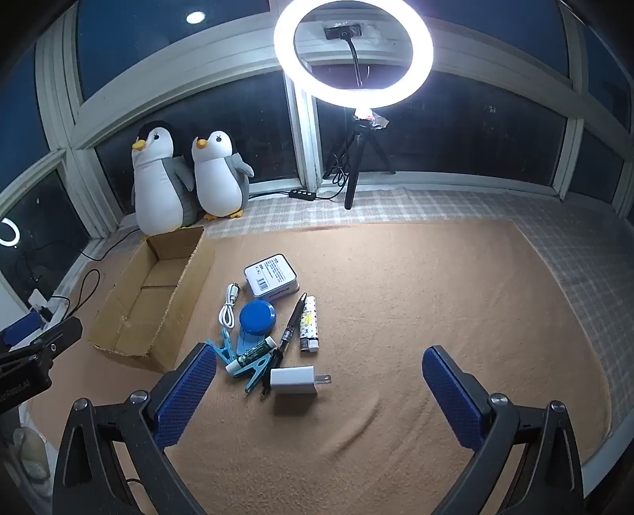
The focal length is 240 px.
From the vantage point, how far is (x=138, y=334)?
12.87 inches

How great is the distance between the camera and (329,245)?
43.5 centimetres

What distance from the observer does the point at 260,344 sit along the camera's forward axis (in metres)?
0.288

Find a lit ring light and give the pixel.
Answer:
[353, 52]

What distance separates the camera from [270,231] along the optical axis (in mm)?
482

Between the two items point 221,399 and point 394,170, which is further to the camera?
point 394,170

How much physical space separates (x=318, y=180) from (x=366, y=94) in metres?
0.263

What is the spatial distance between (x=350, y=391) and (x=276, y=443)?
103mm

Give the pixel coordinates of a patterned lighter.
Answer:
[309, 325]

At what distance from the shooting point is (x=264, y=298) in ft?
1.128

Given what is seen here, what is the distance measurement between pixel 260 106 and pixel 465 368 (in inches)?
25.29

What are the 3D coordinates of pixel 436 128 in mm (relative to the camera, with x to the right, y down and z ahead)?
(303, -379, 493)

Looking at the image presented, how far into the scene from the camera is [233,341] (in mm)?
316

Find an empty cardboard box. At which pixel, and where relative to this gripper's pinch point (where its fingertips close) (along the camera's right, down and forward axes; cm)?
(149, 301), offset (-31.8, 1.2, 25.0)

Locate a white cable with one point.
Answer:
(228, 305)

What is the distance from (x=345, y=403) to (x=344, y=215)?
37.2 centimetres

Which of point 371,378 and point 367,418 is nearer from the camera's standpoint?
point 367,418

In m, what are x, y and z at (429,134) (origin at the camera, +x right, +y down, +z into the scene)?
(0.286, -0.363, 0.509)

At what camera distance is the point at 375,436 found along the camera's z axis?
8.47 inches

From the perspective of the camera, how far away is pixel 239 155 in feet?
1.618

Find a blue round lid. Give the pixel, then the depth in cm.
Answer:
(258, 317), 31.6 cm

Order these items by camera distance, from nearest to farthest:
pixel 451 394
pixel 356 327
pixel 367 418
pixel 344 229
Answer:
1. pixel 451 394
2. pixel 367 418
3. pixel 356 327
4. pixel 344 229

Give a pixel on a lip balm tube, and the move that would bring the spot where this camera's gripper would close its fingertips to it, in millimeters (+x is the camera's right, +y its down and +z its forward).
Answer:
(252, 355), offset (-82, 60, 152)
